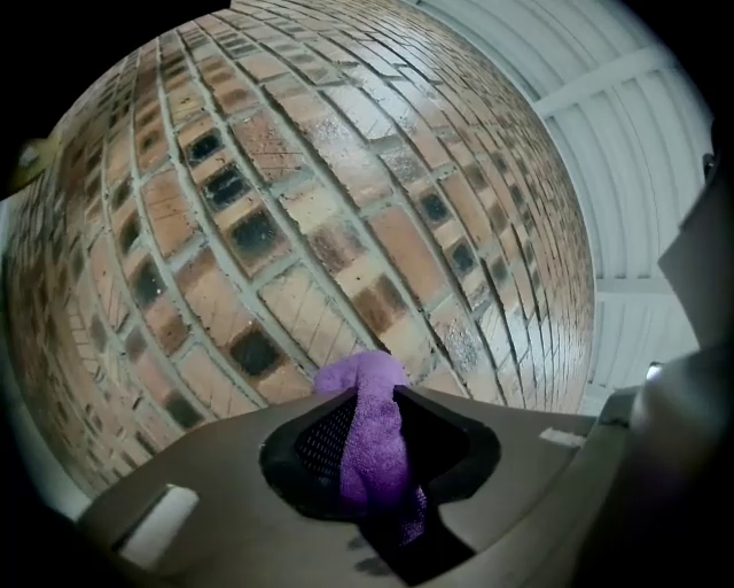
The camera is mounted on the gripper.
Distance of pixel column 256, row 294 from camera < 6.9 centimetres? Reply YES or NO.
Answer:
NO
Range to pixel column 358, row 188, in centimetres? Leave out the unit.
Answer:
16.0
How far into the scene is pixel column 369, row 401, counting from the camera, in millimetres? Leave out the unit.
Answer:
87
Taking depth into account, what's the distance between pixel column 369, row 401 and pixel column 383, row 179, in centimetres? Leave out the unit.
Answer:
20.3
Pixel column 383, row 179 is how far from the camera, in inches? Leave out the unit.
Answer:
6.6
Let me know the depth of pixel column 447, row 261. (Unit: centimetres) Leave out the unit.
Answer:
19.8
